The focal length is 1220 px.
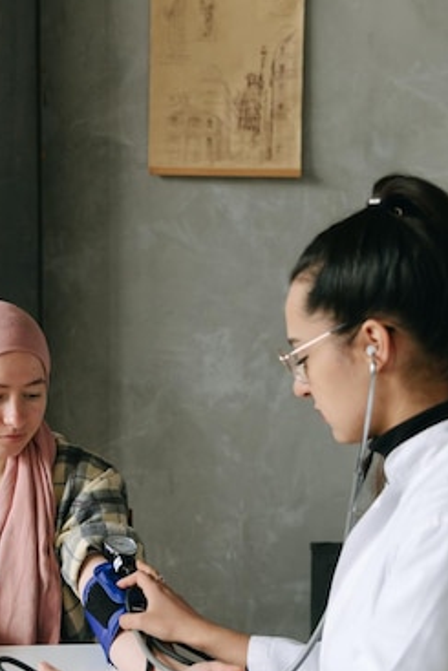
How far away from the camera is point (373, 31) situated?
332 cm

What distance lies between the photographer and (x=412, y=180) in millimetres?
1353

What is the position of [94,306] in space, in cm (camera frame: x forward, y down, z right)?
(331, -8, -35)

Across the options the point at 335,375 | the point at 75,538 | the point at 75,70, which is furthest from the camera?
the point at 75,70

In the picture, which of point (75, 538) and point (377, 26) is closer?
point (75, 538)

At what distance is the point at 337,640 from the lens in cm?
127

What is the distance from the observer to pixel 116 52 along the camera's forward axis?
3.26 meters

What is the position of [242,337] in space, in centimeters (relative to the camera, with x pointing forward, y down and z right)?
(335, 1, 5)

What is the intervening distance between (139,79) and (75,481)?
153 centimetres

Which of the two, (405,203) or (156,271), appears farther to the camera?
(156,271)

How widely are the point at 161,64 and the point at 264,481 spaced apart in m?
1.16

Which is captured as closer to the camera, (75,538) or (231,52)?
(75,538)

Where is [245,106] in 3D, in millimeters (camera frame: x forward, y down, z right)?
(3285, -606, 58)

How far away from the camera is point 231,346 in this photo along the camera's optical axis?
132 inches

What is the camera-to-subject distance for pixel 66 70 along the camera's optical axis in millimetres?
3247

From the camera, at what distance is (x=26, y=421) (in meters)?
1.94

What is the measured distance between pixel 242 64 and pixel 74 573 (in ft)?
5.79

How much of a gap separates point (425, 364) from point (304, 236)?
2070 millimetres

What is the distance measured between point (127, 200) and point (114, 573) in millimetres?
1648

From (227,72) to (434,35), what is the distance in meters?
0.57

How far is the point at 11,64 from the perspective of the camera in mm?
3035

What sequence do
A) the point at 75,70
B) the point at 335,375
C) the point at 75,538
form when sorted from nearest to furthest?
the point at 335,375 → the point at 75,538 → the point at 75,70

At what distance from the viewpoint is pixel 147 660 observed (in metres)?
1.56
